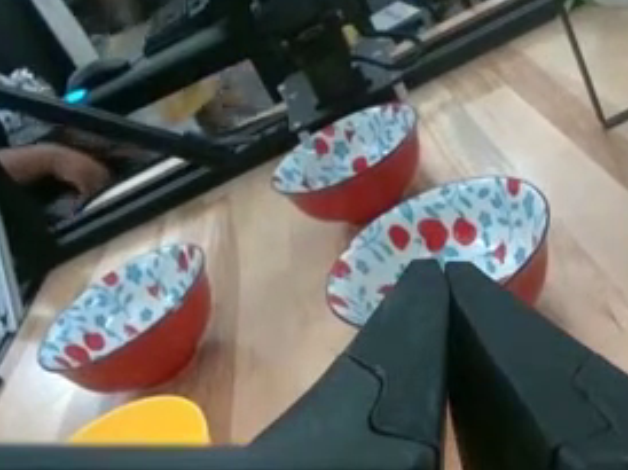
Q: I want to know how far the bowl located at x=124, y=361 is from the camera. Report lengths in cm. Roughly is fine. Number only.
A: 44
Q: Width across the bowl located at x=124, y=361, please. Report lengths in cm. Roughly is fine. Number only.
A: 11
